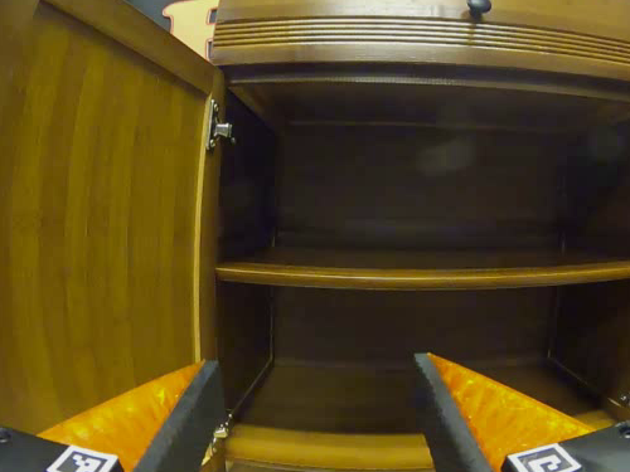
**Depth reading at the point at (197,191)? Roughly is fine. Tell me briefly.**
Close to 362 millimetres.

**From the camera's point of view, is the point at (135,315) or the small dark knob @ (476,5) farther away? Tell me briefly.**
the small dark knob @ (476,5)

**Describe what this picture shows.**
A gripper with two orange fingers faces an empty brown wooden cabinet with a shelf inside and its left door swung open.

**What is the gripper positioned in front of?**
An open wooden cabinet

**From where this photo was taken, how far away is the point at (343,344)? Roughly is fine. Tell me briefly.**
Estimated at 732 millimetres.

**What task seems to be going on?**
Possibly opening or closing a cabinet door

